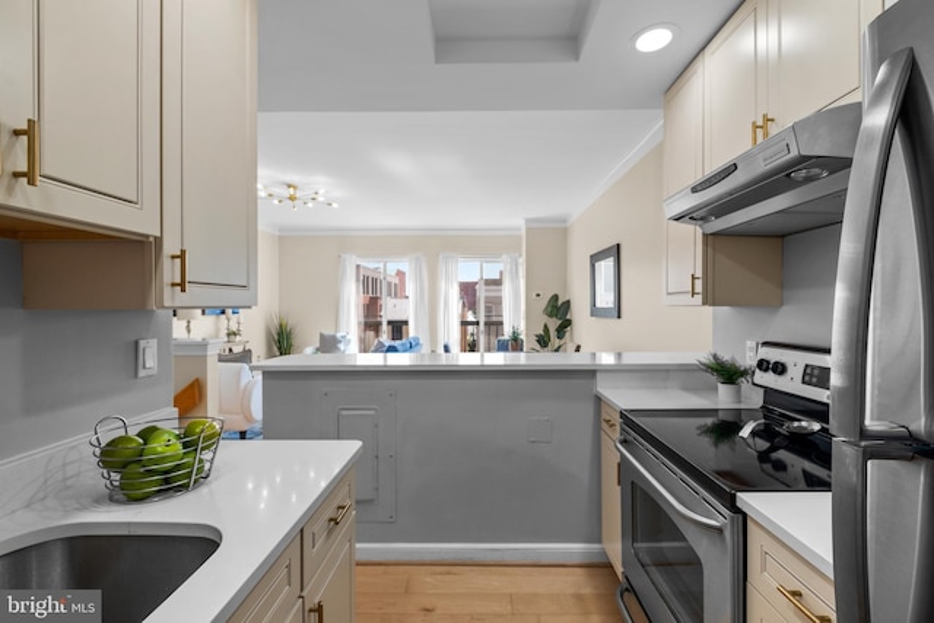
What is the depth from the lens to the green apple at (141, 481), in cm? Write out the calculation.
Edge pixels: (119, 481), (163, 481)
Physical size parallel to the image plane ≈ 9.3 cm
Size in pixels = 163 - 119 = 44 px
Focal length ≈ 490 px
Depth = focal length · physical size / size in pixels = 490 · 9.3 / 44 = 103.6 cm
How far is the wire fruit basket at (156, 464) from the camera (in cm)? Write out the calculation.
Edge pixels: (89, 440), (220, 441)
Physical size parallel to the image plane ≈ 28.3 cm
Size in pixels = √((220 - 89)² + (441 - 440)²) = 131 px
Depth = focal length · physical size / size in pixels = 490 · 28.3 / 131 = 105.9 cm
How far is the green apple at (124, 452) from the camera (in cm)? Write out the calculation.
Edge pixels: (99, 452), (141, 452)
Physical size parallel to the image plane ≈ 8.9 cm
Size in pixels = 141 - 99 = 42 px
Depth = focal length · physical size / size in pixels = 490 · 8.9 / 42 = 103.8 cm
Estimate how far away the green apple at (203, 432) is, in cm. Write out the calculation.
Edge pixels: (182, 434), (220, 434)
Physical size parallel to the image plane ≈ 8.9 cm
Size in pixels = 220 - 182 = 38 px
Depth = focal length · physical size / size in pixels = 490 · 8.9 / 38 = 114.8 cm
